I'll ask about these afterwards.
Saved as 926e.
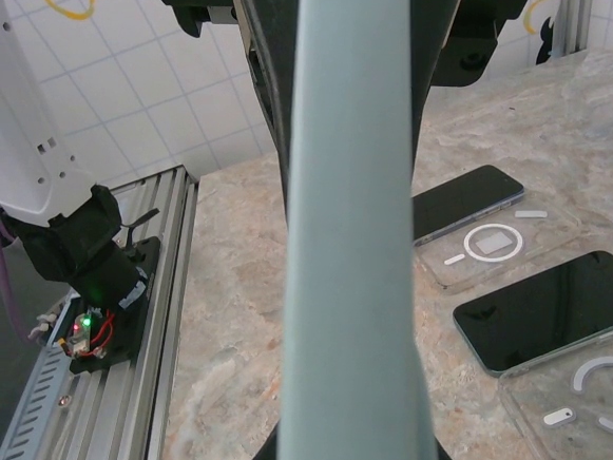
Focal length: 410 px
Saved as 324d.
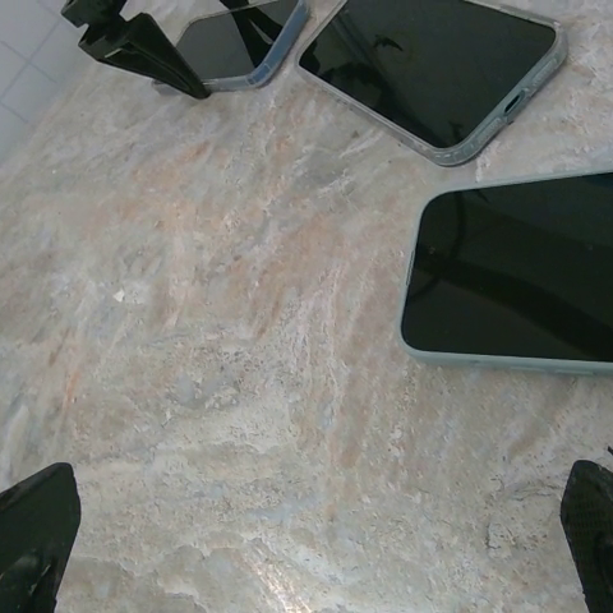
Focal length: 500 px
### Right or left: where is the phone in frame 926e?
right

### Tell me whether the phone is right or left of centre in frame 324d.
right

